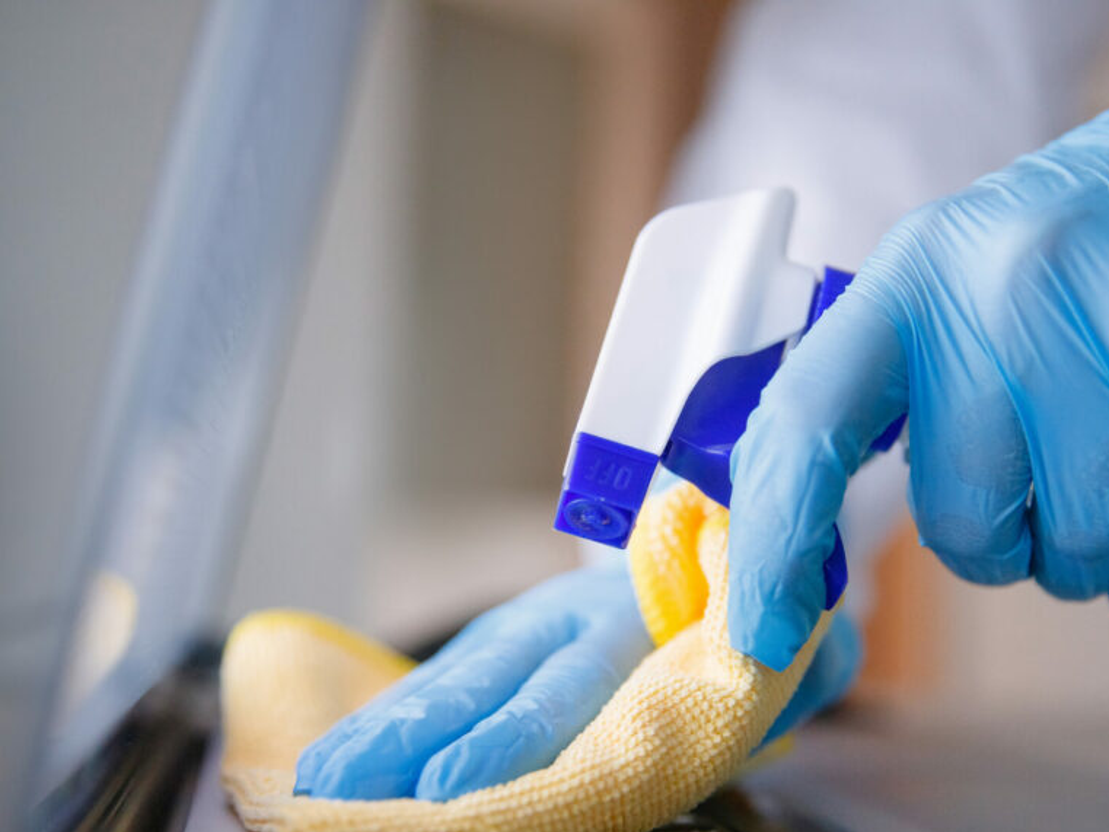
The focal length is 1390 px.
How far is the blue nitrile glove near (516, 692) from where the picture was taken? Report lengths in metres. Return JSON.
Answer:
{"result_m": 0.243}
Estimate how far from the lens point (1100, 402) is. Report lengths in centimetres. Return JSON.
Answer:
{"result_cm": 24.7}
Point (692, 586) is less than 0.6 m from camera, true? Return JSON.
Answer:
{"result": true}
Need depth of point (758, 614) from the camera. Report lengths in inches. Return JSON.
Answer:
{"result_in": 8.8}
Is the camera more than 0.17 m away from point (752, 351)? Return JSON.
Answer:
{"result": true}
